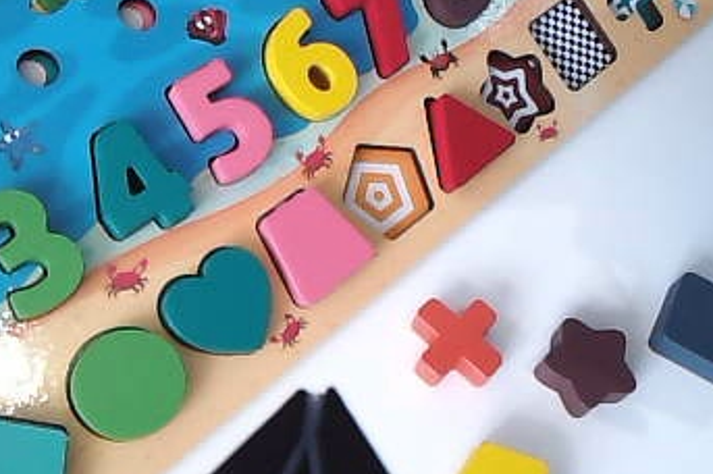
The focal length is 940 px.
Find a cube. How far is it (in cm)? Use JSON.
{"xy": [703, 329], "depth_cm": 33.9}
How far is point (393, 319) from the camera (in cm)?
33.1
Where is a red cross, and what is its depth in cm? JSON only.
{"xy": [458, 341], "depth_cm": 32.4}
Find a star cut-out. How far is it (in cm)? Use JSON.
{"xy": [516, 92], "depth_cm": 37.2}
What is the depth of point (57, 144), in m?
0.297
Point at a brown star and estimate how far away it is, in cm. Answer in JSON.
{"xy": [589, 364], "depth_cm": 32.5}
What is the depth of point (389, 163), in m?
0.345
